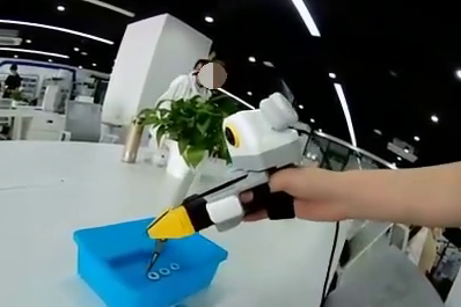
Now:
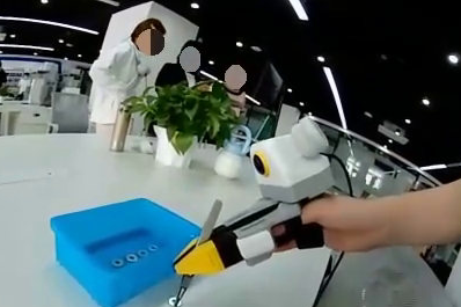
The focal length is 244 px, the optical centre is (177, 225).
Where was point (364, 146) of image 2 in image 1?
[373, 163]
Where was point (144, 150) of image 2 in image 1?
[155, 162]
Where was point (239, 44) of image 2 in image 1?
[251, 59]
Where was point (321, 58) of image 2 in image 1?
[332, 74]
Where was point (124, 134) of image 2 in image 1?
[136, 146]
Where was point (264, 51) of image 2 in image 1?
[276, 67]
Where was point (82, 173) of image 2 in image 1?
[95, 182]
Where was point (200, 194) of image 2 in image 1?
hidden
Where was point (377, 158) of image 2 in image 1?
hidden
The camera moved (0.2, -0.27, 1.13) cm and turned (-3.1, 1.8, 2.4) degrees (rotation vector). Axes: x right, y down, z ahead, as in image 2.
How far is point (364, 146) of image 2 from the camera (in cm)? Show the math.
In image 1: (373, 163)
Lens distortion: too large to triangulate
Depth by eye ~ 424.9 cm
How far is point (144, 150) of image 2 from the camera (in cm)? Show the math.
In image 1: (155, 162)
Lens distortion: small
With the camera's turn undone = (155, 162) rotated by (3.1, -1.8, -2.4) degrees = (144, 149)
Parallax in y = 149 - 150 = -1 px, too small to triangulate
Depth by eye ~ 95.9 cm
